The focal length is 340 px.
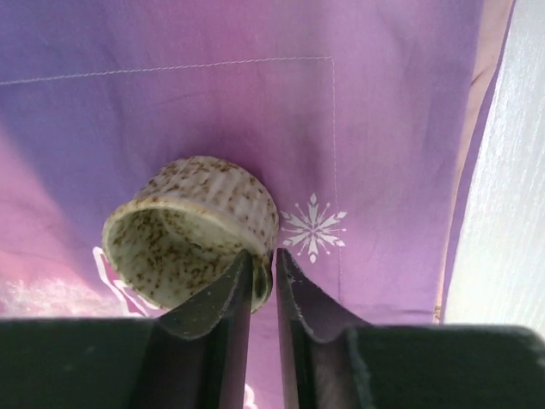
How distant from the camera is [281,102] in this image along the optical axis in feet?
0.44

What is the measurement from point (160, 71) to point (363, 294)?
14.5cm

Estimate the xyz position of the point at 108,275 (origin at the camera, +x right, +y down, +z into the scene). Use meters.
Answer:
(-0.103, 0.044, 0.210)

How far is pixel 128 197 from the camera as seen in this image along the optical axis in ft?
0.58

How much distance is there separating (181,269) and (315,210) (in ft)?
0.24

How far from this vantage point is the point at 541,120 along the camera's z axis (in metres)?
0.12

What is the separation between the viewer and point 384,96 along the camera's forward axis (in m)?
0.12

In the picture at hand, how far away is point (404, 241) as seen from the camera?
15.7cm

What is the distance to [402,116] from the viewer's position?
128 mm

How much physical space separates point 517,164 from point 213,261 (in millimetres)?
139

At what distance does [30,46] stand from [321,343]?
170mm

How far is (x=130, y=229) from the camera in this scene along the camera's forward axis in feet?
0.48

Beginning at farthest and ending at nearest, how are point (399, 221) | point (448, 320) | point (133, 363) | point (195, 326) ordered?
point (448, 320)
point (399, 221)
point (195, 326)
point (133, 363)

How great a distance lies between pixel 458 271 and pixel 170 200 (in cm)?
13.7

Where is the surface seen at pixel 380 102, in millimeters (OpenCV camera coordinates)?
(40, -38, 126)

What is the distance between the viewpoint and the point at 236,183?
138mm

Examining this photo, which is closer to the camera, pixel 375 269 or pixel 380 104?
pixel 380 104

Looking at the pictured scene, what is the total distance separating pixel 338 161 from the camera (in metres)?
0.14

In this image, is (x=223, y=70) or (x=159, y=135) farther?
(x=159, y=135)

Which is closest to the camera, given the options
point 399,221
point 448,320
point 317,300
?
point 317,300

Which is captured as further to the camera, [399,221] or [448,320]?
[448,320]

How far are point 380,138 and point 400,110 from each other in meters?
0.01

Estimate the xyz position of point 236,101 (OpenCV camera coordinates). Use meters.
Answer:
(-0.015, -0.042, 0.137)
